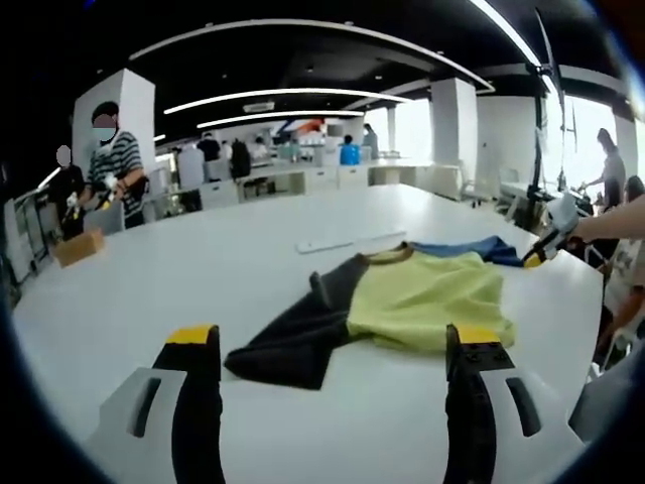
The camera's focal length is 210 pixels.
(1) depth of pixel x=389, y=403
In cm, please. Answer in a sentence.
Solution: It's 17.3cm away.
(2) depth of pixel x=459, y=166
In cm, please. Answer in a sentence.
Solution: It's 286.0cm away.
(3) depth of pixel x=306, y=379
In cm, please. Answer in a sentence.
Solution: It's 20.4cm away.
